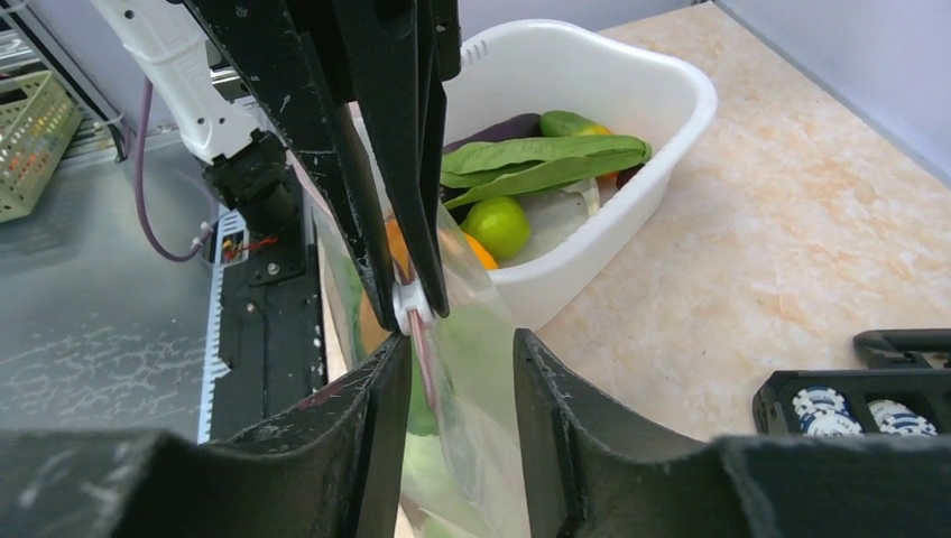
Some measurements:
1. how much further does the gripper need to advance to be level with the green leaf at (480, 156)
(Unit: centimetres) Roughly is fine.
35
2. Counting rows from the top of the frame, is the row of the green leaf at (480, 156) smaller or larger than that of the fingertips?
smaller
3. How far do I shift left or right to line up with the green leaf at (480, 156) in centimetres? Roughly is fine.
right by 1
